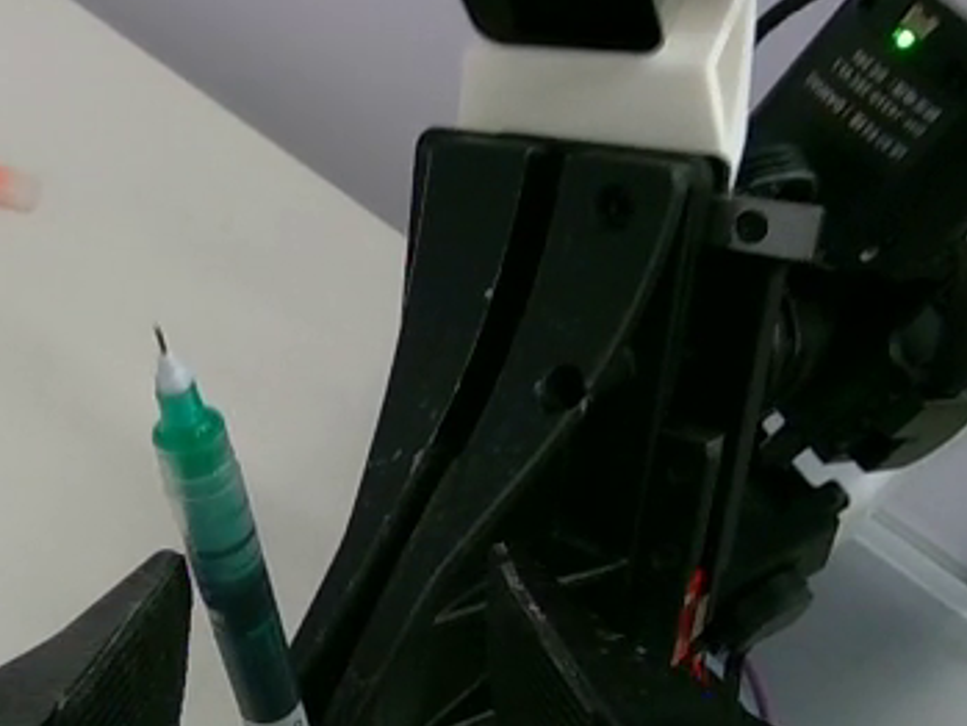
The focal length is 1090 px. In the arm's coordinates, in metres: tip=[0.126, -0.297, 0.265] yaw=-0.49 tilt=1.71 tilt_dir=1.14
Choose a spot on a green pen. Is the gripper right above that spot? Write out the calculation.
Green pen: pixel (203, 480)
Spot straight below the gripper: (284, 636)
Offset right in the image ≈ -0.022 m
Offset up in the image ≈ -0.003 m
Image right, in the arm's axes = (cos(yaw), sin(yaw)) = (cos(-0.49), sin(-0.49)) = (0.882, -0.471)
Image up, in the arm's axes = (-sin(yaw), cos(yaw)) = (0.471, 0.882)
Move = offset right × image right + offset up × image up = -0.022 × (0.882, -0.471) + (-0.003) × (0.471, 0.882) = (-0.021, 0.008) m
Goal = tip + move = (0.126, -0.297) + (-0.021, 0.008) = (0.105, -0.289) m
Distance to move = √((-0.021)² + 0.008²) = 0.022 m
Lined up (within 0.02 m)? 0.022 ≥ 0.02, so no
